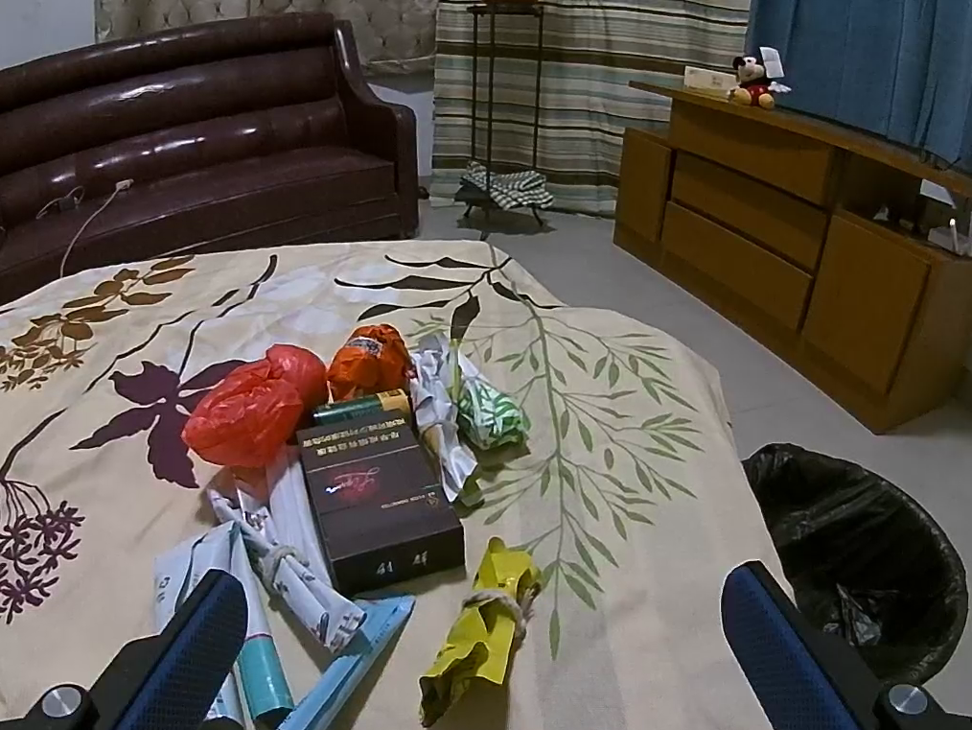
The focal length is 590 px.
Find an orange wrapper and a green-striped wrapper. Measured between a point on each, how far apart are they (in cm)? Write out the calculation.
Orange wrapper: pixel (368, 363), depth ≈ 31.3 cm
Green-striped wrapper: pixel (493, 420), depth ≈ 28.5 cm
Gap across the image ≈ 7.3 cm
Depth gap = 31.3 − 28.5 = 2.8 cm
Straight-line distance = √(gap across the image² + depth gap²) = √(7.3² + 2.8²) = 7.8 cm
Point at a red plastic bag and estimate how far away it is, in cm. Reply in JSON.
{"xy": [253, 415], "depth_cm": 25.4}
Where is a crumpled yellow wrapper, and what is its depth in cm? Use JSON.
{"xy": [482, 631], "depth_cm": 18.6}
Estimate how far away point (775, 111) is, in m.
1.451
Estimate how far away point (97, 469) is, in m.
0.275
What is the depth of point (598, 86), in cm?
220.9
